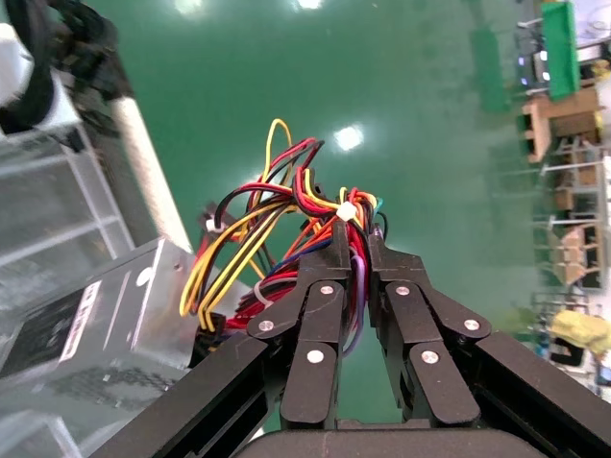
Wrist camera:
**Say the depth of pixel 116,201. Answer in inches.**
approximately 18.7 inches

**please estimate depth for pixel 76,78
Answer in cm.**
approximately 39.1 centimeters

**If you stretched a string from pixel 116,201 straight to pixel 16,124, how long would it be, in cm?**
approximately 18.1 centimeters

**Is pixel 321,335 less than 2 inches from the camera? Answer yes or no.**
no

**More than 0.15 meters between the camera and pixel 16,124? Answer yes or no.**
yes

